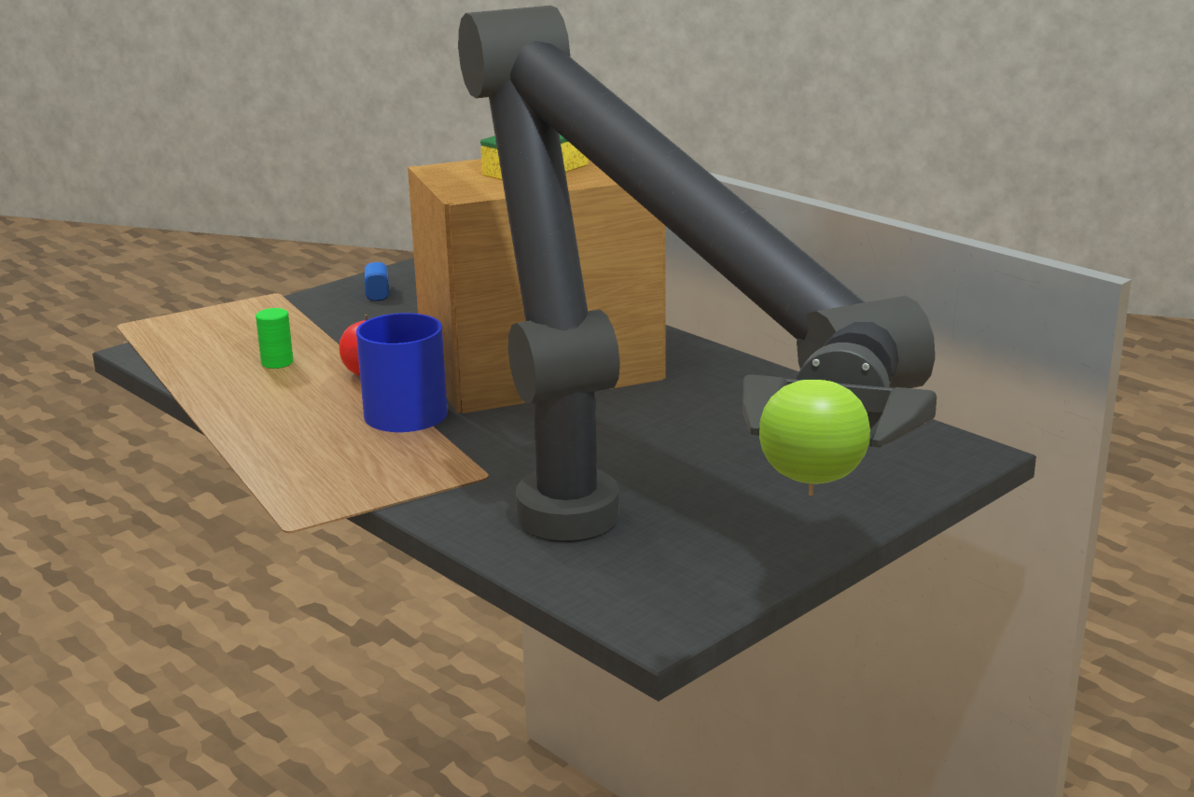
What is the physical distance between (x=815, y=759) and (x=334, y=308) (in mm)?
898

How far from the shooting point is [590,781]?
8.274ft

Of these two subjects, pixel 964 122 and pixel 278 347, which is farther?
pixel 964 122

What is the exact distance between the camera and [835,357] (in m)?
1.04

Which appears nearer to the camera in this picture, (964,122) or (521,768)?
(521,768)

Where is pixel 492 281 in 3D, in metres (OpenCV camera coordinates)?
(-0.110, -0.124, 1.614)

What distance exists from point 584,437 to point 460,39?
37.3cm

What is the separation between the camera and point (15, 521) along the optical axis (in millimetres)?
3383

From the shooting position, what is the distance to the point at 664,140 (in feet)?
4.16

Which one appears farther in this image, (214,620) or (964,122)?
(964,122)

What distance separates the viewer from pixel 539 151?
1.33 meters

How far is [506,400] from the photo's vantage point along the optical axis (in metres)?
1.67

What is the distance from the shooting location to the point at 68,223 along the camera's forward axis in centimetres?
539.0

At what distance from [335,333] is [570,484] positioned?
59.6cm

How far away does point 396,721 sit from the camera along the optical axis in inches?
105.58

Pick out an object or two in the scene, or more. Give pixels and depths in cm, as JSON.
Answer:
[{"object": "charger", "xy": [376, 281], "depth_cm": 197.3}]

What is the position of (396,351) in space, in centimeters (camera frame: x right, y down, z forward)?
(-20.7, -4.9, 157.7)

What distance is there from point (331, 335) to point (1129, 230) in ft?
10.08
